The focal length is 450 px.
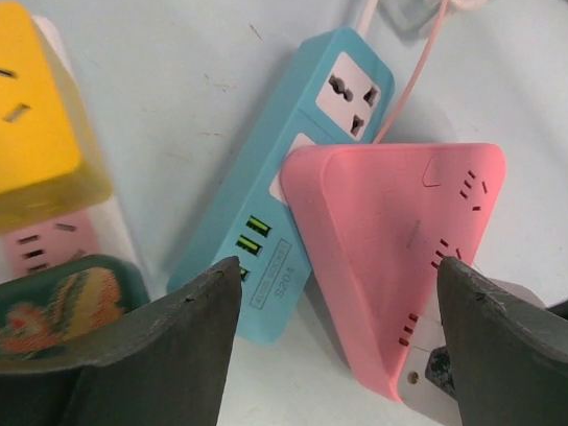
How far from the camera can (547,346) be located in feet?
0.228

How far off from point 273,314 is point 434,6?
8.91 inches

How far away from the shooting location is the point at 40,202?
0.171 metres

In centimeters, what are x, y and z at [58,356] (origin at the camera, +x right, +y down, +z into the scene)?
(-3.5, 2.3, 7.6)

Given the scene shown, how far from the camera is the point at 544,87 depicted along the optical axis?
0.971ft

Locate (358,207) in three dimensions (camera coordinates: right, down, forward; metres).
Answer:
(0.033, -0.002, 0.193)

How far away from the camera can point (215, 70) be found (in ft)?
0.838

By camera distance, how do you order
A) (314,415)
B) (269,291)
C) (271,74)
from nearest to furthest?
(269,291) < (314,415) < (271,74)

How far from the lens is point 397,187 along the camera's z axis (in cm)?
20.3

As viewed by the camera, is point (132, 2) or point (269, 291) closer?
point (269, 291)

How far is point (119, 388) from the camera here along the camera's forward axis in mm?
72

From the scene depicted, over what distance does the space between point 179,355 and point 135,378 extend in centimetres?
1.9

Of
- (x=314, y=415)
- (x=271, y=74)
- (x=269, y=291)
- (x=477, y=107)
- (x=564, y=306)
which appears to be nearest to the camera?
(x=564, y=306)

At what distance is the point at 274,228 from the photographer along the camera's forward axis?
20.4cm

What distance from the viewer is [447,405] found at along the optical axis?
7.03 inches

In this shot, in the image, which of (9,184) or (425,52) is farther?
(425,52)

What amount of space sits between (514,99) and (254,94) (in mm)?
177

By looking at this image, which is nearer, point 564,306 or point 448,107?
point 564,306

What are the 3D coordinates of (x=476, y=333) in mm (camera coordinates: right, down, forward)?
(45, 28, 101)

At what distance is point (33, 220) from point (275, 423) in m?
0.149

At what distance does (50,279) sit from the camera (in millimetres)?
145

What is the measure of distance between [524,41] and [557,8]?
0.044m

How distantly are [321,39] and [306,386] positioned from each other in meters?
0.181
